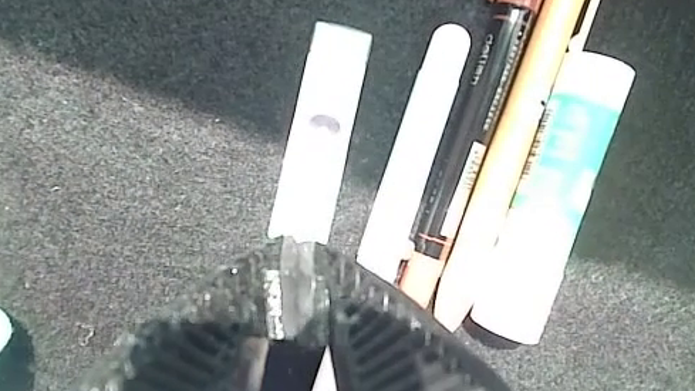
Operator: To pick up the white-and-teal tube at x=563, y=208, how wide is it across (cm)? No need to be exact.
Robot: About 2 cm across.
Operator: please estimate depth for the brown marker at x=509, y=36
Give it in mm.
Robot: Around 188 mm.
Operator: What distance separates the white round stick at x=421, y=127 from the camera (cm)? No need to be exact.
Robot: Roughly 19 cm.
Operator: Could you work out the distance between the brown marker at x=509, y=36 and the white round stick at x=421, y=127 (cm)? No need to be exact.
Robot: roughly 4 cm
